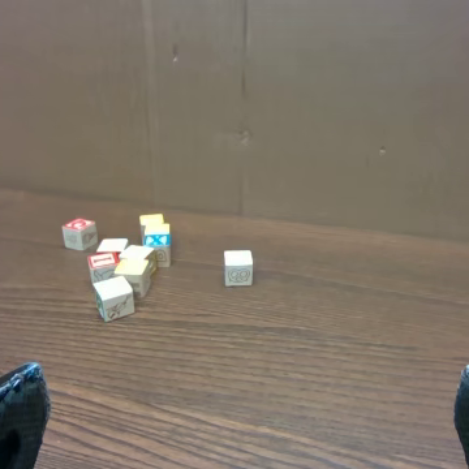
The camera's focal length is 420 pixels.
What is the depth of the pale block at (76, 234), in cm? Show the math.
Real size: about 4.1 cm
Opposite edges: (63, 234), (97, 234)
Apparent size = 97 - 63 = 34 px
Distance = focal length * real size / apparent size = 420 * 4.1 / 34 = 50.6 cm
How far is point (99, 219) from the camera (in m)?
0.627
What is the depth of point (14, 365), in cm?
35.5
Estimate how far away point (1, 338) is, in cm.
38.5
